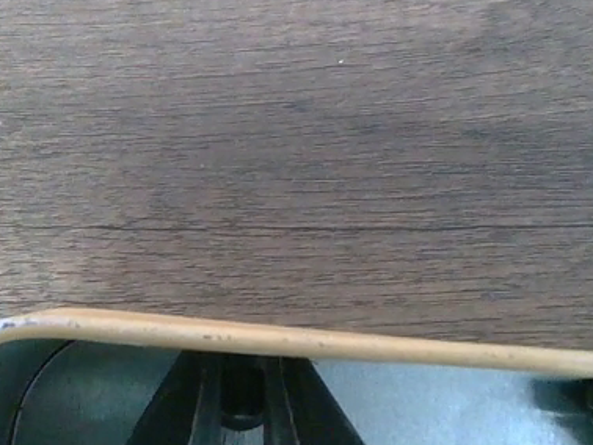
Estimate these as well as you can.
### how far the spot at pixel column 237, row 196 from the spot at pixel column 563, row 224
Give it in inches.
Approximately 2.6 inches.

### Give me the direct distance from the spot at pixel column 367, row 251 to the spot at pixel column 71, row 395. Give it in inches.
Approximately 2.5 inches.

### what is distance of the spot at pixel column 237, row 196 to the camera
Give it in inches.
Approximately 4.9 inches.

### Give me the range from the camera to the spot at pixel column 171, row 281. Give it in inches.
Approximately 4.7 inches.

### For this image, determine the depth of the spot at pixel column 215, row 148. Give it in inches.
Approximately 5.0 inches.

